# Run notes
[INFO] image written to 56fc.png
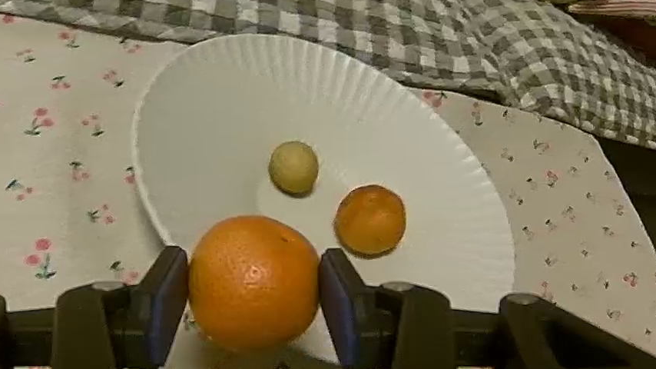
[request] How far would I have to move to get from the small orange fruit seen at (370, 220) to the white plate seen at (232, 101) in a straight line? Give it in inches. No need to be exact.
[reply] 4
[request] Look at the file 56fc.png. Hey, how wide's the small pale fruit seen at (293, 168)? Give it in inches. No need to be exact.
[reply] 1
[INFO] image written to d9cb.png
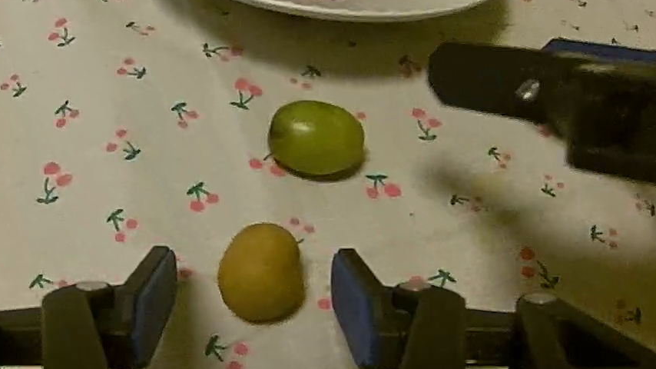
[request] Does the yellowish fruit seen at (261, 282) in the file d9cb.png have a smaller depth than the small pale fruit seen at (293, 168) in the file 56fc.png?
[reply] yep
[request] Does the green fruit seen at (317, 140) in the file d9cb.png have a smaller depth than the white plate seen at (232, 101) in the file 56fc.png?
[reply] yep
